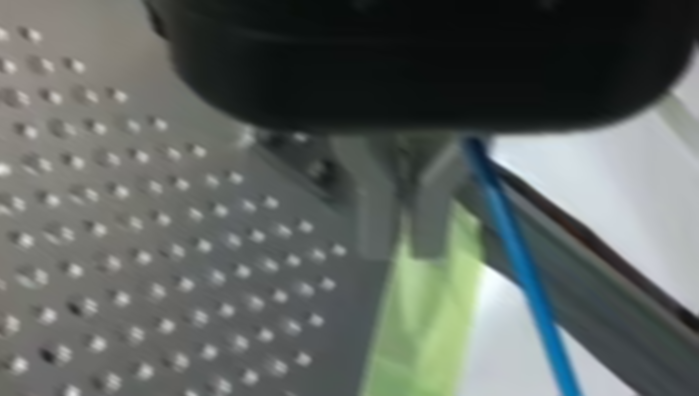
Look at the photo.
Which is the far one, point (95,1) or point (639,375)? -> Point (639,375).
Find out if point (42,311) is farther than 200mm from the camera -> Yep.
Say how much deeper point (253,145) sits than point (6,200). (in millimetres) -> 79mm.
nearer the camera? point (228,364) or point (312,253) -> Point (228,364).
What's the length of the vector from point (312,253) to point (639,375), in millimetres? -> 242mm.
